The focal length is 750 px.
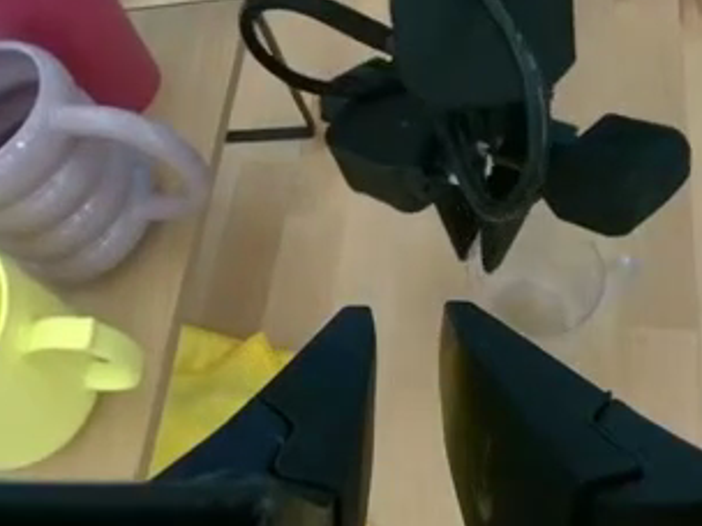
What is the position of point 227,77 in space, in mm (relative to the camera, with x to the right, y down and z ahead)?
(-74, -111, 439)

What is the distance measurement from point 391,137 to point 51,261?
177mm

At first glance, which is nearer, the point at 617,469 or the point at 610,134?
the point at 617,469

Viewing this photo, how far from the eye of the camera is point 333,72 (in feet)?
2.039

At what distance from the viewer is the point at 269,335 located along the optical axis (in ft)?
1.723

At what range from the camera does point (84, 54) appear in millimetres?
395

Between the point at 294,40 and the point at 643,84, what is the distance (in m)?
0.292

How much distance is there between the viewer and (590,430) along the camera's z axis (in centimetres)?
7.1

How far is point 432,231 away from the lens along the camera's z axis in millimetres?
531

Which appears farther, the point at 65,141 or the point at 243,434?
the point at 65,141

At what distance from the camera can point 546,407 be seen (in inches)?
2.97

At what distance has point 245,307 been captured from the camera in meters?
0.540

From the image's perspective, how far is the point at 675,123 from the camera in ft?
1.711

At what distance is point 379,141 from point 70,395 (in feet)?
0.579

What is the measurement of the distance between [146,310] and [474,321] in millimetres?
303

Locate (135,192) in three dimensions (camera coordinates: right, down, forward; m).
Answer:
(-0.109, -0.036, 0.372)

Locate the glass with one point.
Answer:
(564, 287)

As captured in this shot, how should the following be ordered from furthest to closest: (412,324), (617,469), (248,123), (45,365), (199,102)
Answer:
(248,123), (412,324), (199,102), (45,365), (617,469)
